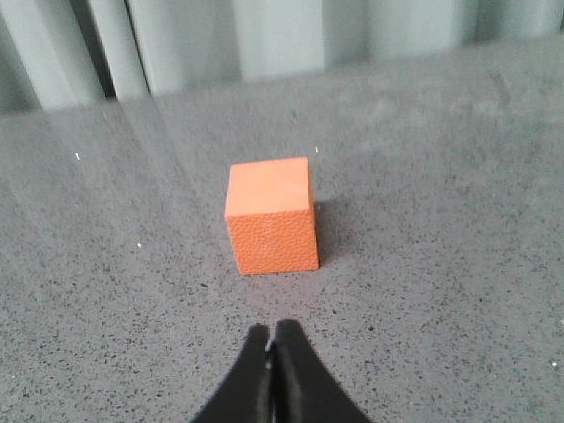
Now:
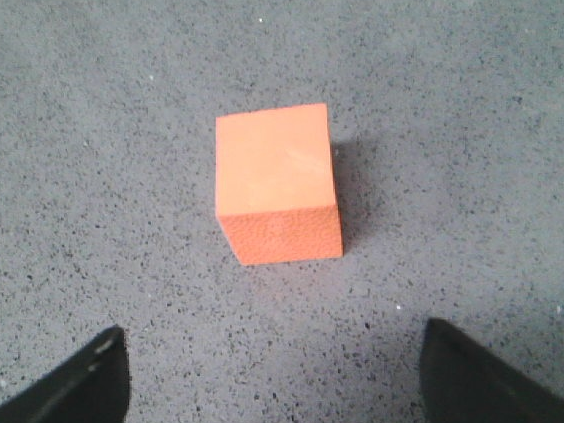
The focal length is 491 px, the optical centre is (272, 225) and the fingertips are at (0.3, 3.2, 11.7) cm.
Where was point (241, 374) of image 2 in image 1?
[233, 344]
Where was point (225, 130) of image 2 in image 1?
[237, 171]
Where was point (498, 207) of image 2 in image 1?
[436, 238]
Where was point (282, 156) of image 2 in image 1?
[274, 183]
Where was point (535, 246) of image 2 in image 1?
[463, 261]
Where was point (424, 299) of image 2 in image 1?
[379, 294]
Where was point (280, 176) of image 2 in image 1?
[272, 194]
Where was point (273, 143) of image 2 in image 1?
[269, 177]
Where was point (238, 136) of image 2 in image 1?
[246, 174]
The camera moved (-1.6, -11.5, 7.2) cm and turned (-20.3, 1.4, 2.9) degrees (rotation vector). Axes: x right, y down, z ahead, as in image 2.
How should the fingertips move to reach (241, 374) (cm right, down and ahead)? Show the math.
Same point in image 1: (233, 344)
Lens distortion: small
Corrected for the turn = (233, 344) rotated by (20.3, -1.4, -2.9) degrees = (223, 170)
Shift in y = 170 - 374 = -204 px
Pixels from centre = 170 - 225 = -55 px
Depth = (focal length × move down - pixels from centre × move ahead) / shift = (491 × (-11.5) - (-55) × 7.2) / (-204) = (-5646.5 - (-396)) / (-204) = -5250.5 / (-204) = 25.7 cm
Right of the camera = (x - centre x) × depth / focal length = (241 - 272) × 25.7 / 491 = -1.6 cm
Down from the camera = (y - centre y) × depth / focal length = (374 - 225) × 25.7 / 491 = 7.8 cm
From the fingertips = (right, down, depth) - fingertips = (-1.6, 7.8, 25.7) - (0.3, 3.2, 11.7) = (-1.9, 4.6, 14.0) cm
Between the fingers? no
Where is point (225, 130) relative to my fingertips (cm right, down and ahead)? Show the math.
Same point in image 1: (237, 171)
Lens distortion: small
Corrected for the turn = (237, 171) rotated by (20.3, -1.4, -2.9) degrees = (212, -18)
Shift in y = -18 - 130 = -148 px
Pixels from centre = -18 - 225 = -243 px
Depth = (focal length × move down - pixels from centre × move ahead) / shift = (491 × (-11.5) - (-243) × 7.2) / (-148) = (-5646.5 - (-1749.6)) / (-148) = -3896.9 / (-148) = 26.3 cm
Right of the camera = (x - centre x) × depth / focal length = (225 - 272) × 26.3 / 491 = -2.5 cm
Down from the camera = (y - centre y) × depth / focal length = (130 - 225) × 26.3 / 491 = -5.1 cm
From the fingertips = (right, down, depth) - fingertips = (-2.5, -5.1, 26.3) - (0.3, 3.2, 11.7) = (-2.8, -8.3, 14.6) cm
Between the fingers? no
